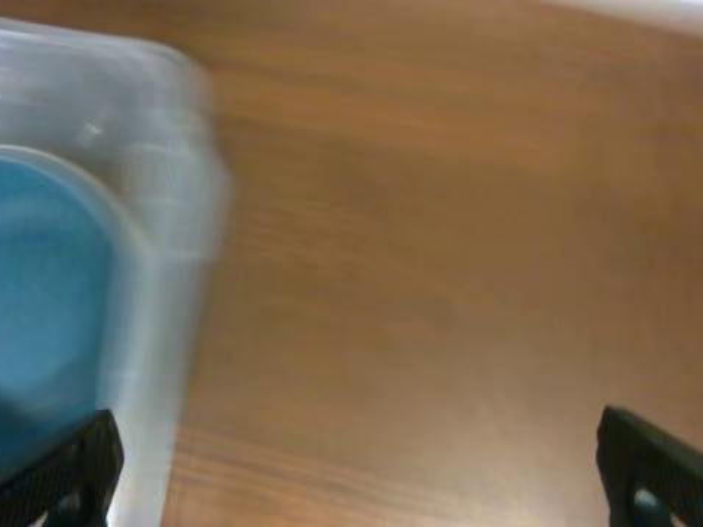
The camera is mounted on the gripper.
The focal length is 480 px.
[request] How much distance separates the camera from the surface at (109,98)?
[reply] 0.361 metres.
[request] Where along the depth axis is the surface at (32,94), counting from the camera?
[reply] 0.362 metres.
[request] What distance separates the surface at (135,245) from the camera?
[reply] 0.337 metres.
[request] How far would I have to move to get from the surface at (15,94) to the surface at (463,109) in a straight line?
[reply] 0.345 metres.
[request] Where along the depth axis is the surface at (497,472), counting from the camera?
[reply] 0.340 metres.
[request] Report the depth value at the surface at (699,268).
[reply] 0.350 metres.
